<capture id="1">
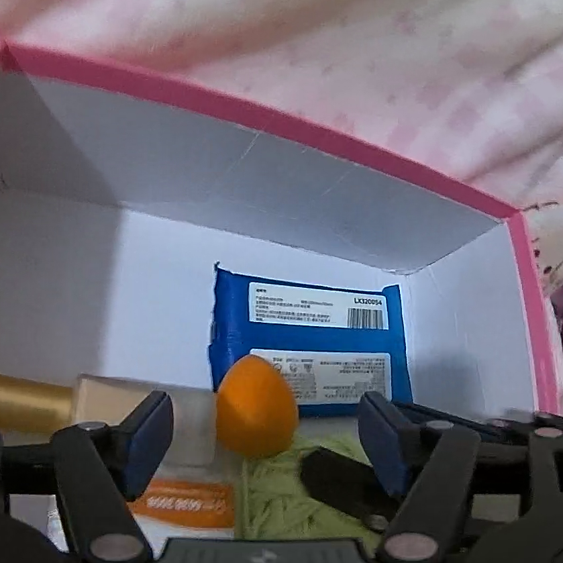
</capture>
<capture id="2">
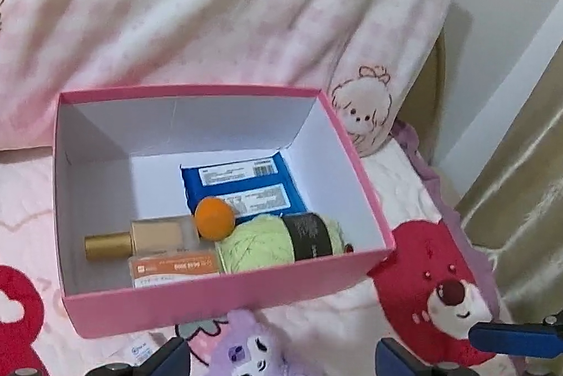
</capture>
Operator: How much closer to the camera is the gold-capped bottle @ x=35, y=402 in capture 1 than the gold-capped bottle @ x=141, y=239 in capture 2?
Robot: 0.179m
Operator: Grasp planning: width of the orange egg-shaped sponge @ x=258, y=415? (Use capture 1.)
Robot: ~0.038m
